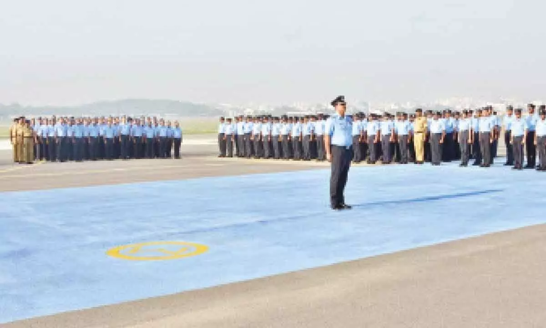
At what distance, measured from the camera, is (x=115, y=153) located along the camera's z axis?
31.5 meters

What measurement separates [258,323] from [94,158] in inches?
1050

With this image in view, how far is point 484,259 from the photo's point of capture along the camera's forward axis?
750 centimetres

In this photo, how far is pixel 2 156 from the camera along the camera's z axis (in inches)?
1423

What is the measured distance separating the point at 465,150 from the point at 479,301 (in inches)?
644

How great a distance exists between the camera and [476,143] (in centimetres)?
2159

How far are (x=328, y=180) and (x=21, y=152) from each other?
14.9 meters

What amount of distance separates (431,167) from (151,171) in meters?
8.03

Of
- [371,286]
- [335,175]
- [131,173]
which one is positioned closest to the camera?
[371,286]

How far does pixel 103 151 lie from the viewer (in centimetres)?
3145

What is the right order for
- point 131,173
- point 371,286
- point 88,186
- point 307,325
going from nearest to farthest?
1. point 307,325
2. point 371,286
3. point 88,186
4. point 131,173

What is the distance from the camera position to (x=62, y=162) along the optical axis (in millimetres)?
29109

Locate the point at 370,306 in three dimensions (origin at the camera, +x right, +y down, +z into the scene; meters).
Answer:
(0.73, 1.08, 5.65)

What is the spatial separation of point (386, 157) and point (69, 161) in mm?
13569

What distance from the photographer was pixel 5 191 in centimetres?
1595

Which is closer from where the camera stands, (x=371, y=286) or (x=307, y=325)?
(x=307, y=325)

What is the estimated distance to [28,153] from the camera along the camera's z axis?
28016 mm

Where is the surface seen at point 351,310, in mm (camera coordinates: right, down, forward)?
(578, 1083, 5527)

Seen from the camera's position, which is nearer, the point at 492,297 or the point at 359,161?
the point at 492,297

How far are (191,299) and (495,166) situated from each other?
1712cm

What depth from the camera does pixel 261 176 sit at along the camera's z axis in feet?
62.6

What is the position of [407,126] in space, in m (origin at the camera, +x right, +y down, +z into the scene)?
(4.21, -1.16, 23.41)

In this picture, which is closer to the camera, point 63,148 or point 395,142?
point 395,142
